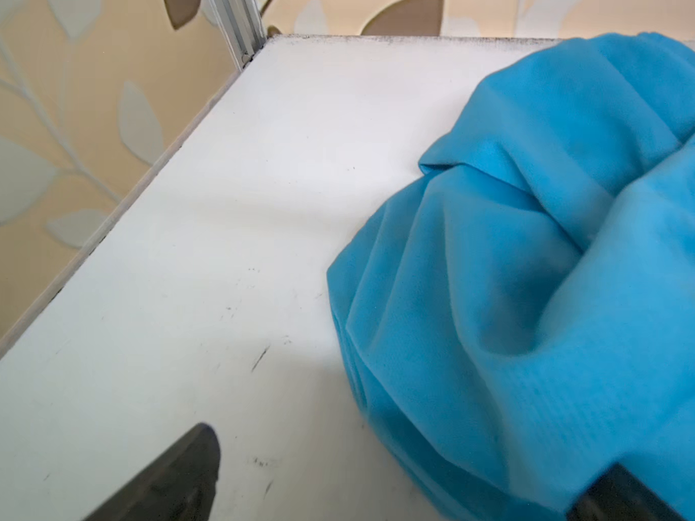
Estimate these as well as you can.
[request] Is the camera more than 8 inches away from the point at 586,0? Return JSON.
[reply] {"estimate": true}
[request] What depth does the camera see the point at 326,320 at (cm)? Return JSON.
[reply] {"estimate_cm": 18.8}
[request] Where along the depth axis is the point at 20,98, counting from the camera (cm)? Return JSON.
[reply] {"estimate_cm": 25.4}
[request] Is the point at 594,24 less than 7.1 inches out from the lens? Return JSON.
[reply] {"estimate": false}
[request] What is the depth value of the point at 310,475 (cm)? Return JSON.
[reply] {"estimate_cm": 14.9}
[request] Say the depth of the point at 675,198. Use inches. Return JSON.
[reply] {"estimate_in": 4.3}
